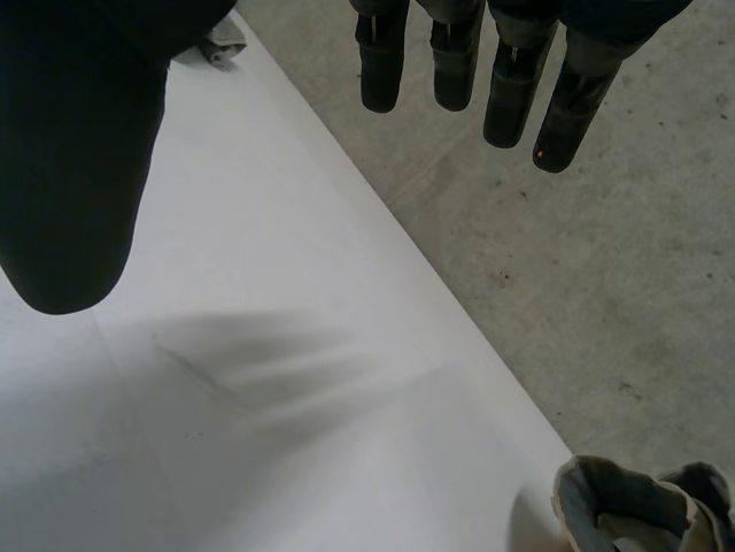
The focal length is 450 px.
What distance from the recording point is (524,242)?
632 mm

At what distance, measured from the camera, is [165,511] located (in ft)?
0.522

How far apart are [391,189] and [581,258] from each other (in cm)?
30.4

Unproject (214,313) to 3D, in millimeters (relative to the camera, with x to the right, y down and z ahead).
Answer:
(-82, 22, 248)

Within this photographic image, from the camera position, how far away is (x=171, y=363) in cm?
20.4

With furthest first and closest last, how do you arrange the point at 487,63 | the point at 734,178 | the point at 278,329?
1. the point at 487,63
2. the point at 734,178
3. the point at 278,329

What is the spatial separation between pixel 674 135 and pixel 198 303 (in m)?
0.593

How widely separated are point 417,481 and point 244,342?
0.458 feet

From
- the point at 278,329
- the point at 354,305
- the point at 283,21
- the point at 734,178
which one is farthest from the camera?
the point at 283,21

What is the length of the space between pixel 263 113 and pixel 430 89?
0.935 feet

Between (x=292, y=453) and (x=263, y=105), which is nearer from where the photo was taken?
(x=292, y=453)

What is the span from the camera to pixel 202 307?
0.243 m

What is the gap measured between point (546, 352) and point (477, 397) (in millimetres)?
206

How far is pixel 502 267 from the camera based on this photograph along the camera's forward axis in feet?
2.119

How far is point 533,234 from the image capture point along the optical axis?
627mm

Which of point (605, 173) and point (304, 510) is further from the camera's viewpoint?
point (605, 173)

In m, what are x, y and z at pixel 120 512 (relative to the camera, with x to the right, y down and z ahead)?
(-0.080, 0.079, 0.148)

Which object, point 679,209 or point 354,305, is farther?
point 679,209

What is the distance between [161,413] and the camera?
184mm

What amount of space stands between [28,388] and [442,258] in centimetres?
58.9

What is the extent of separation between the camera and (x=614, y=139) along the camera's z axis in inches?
22.93

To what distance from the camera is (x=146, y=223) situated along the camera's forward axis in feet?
0.836

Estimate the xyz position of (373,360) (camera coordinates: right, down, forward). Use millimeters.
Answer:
(8, 67, 346)
